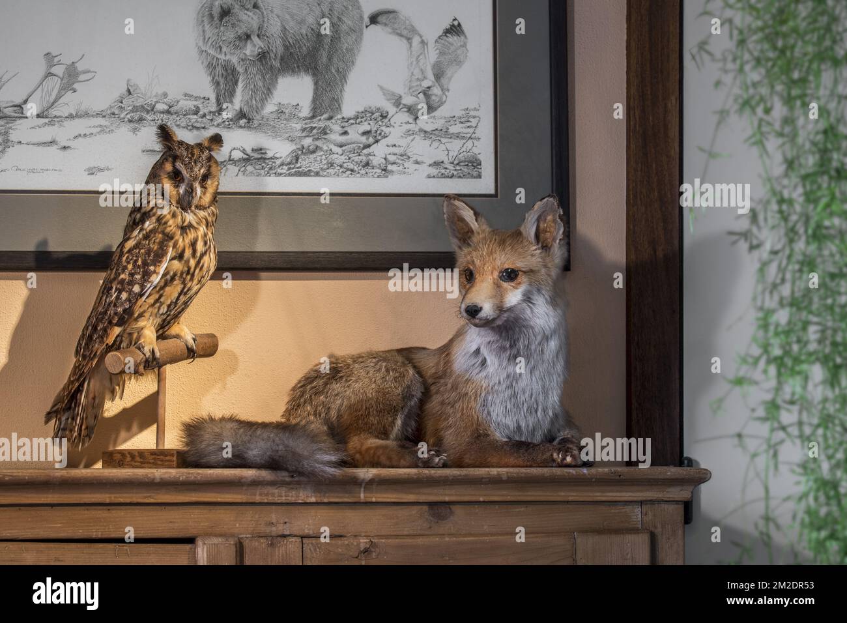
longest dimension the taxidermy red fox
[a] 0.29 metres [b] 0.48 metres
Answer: [b] 0.48 metres
